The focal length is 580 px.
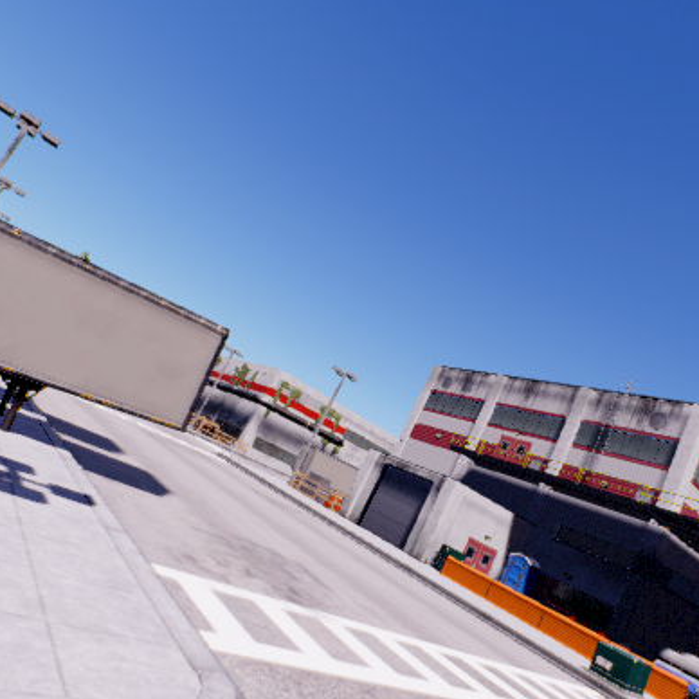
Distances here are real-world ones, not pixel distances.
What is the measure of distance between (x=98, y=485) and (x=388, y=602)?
309 inches

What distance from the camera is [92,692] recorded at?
4342mm

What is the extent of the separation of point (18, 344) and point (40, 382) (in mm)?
891

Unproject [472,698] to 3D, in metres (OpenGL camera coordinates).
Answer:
(2.20, -6.20, -9.53)

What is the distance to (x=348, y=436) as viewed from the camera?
7874 centimetres

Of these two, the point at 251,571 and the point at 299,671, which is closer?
the point at 299,671

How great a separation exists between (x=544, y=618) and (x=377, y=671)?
1802cm

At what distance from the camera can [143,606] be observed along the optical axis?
651 cm

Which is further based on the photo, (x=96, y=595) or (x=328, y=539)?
(x=328, y=539)

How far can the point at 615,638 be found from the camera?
2783 cm

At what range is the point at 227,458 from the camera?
4431 cm

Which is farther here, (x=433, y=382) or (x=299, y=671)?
(x=433, y=382)

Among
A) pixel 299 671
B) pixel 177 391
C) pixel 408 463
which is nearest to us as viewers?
pixel 299 671

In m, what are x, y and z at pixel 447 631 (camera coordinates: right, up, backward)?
(2.72, -7.74, -14.92)

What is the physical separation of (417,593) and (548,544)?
58.6 ft

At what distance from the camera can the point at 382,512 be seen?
3555 centimetres

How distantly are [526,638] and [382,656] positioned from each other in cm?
1197

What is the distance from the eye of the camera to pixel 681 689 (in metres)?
18.1

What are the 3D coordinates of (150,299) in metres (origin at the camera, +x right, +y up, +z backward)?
(-4.58, 1.07, -14.57)

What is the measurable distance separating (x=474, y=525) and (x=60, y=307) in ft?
85.1

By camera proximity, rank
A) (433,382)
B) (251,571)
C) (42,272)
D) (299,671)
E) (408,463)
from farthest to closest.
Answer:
1. (433,382)
2. (408,463)
3. (42,272)
4. (251,571)
5. (299,671)

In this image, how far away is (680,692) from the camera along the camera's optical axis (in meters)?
18.1

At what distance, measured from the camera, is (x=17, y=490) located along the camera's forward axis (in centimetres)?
902
